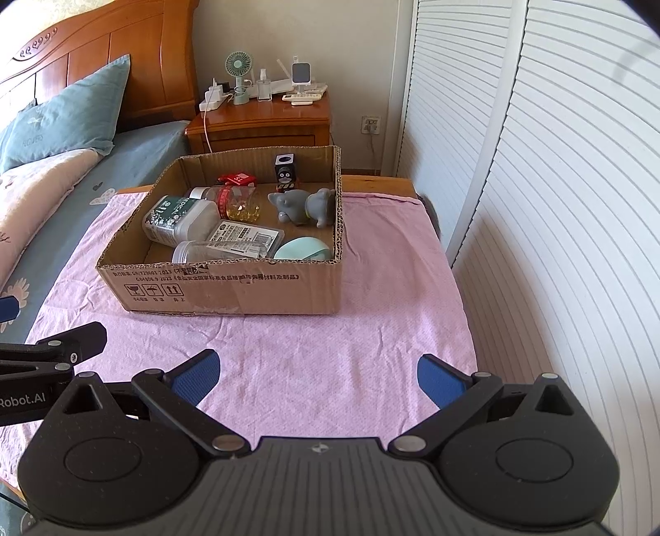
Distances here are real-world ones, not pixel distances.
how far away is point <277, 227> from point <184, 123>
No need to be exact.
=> About 85 cm.
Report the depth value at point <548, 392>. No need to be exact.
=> About 7 cm.
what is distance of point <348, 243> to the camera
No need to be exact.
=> About 38 cm.
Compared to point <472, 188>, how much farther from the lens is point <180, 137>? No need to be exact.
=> About 27 cm.
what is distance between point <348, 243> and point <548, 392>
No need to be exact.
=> About 32 cm.
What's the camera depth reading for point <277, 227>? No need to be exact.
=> About 38 cm.
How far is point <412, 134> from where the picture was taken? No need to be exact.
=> About 106 cm.
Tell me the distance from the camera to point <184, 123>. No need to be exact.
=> About 91 cm.
